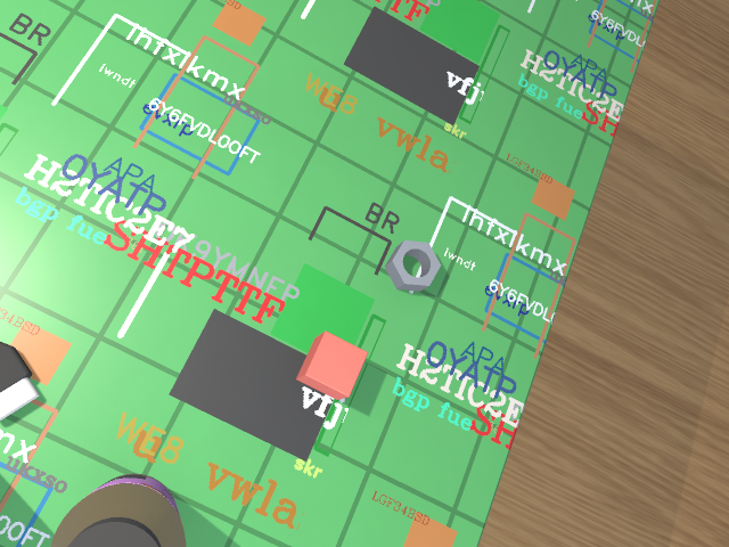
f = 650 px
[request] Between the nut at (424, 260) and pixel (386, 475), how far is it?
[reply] 12.2 cm
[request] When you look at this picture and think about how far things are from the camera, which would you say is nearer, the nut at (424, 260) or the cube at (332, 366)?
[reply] the cube
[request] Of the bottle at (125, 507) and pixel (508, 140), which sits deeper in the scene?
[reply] pixel (508, 140)
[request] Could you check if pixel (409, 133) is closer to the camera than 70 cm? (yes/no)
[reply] yes
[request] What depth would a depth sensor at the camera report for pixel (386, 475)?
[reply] 35.2 cm
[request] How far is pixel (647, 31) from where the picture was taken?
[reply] 49.0 cm
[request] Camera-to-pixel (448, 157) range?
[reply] 41.3 cm
